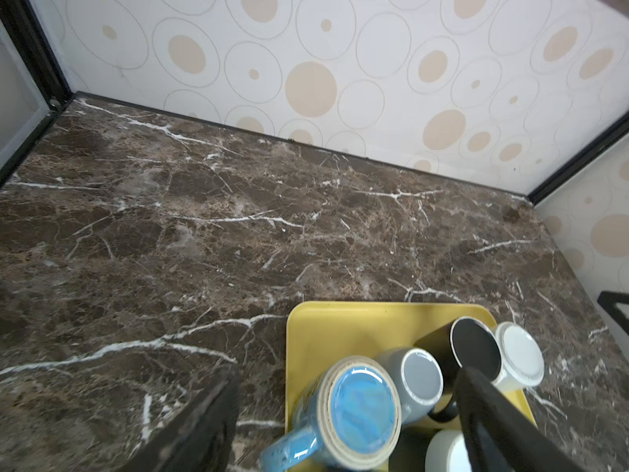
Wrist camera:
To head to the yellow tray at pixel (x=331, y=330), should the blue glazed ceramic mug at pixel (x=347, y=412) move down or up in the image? Up.
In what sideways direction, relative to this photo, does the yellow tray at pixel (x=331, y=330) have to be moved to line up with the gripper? Right.
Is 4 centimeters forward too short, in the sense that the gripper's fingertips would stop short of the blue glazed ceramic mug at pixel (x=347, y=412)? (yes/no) Yes.
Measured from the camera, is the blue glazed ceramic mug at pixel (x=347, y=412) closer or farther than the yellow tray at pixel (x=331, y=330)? Closer.
